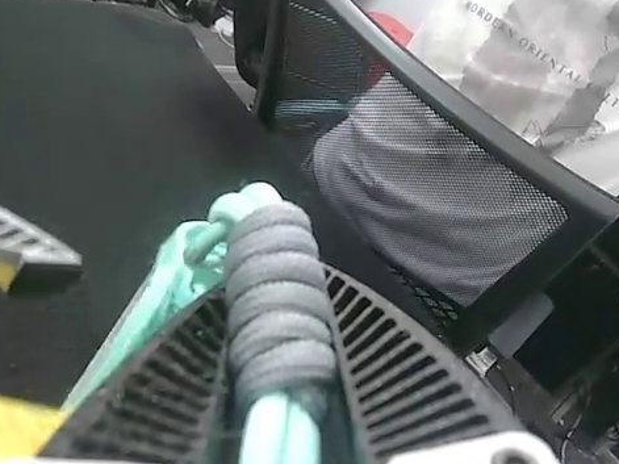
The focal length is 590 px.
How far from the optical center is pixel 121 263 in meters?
0.426

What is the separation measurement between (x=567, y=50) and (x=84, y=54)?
481 mm

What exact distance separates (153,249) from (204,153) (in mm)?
132

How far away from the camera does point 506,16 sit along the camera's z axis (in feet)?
2.049

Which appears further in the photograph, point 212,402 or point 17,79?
point 17,79

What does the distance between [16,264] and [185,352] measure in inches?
2.91

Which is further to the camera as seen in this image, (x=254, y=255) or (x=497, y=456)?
(x=254, y=255)

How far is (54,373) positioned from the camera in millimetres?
355

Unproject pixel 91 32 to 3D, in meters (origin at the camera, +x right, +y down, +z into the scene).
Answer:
(-0.213, -0.196, 0.593)

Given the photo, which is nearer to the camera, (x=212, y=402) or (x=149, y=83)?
(x=212, y=402)

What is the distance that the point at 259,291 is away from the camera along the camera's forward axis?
109 mm

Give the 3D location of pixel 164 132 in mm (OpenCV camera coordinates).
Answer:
(-129, -90, 540)

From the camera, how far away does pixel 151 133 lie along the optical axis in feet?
1.740

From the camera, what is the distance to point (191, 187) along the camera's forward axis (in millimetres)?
508

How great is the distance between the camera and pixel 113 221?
44.7 centimetres

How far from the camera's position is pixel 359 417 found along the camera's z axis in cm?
8.9

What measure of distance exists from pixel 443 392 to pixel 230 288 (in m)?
0.045

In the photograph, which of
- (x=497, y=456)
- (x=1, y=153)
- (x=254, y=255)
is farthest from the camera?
(x=1, y=153)

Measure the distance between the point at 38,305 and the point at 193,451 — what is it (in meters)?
0.329

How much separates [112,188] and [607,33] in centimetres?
50.0

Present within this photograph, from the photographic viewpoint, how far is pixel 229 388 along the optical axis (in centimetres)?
10.2

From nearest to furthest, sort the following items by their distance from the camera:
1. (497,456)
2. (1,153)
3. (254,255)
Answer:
(497,456)
(254,255)
(1,153)

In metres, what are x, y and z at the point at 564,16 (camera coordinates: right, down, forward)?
(0.267, -0.226, 0.594)
